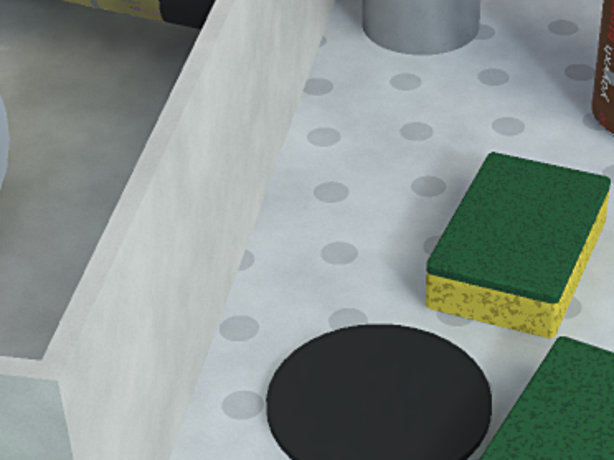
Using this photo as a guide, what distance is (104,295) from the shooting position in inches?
18.71

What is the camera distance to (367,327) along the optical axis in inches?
24.65

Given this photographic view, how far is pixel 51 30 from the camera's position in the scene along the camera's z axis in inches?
32.67

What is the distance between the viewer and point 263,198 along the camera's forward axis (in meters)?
0.706

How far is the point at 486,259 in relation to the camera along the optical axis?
0.624 meters

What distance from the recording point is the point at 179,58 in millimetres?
803

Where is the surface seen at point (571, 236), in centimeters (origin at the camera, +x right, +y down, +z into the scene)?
(11.4, 0.3, 63.5)

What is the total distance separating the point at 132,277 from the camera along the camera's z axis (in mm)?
504

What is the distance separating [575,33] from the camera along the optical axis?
2.688 feet

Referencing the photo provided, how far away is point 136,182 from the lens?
1.690 ft
